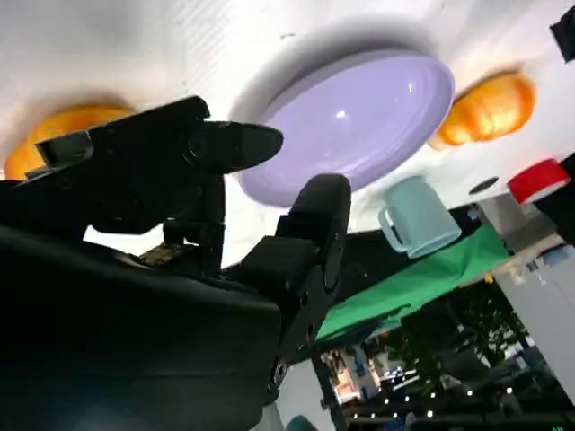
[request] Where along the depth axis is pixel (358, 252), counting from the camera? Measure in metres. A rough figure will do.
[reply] 1.00
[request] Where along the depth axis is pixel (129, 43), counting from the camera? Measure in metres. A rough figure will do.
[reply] 0.18
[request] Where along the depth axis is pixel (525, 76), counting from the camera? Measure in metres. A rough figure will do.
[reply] 0.33
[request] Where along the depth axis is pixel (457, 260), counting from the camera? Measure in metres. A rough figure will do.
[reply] 1.09
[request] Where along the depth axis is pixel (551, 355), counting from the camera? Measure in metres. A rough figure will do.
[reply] 2.41
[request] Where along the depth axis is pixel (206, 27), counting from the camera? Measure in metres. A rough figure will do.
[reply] 0.19
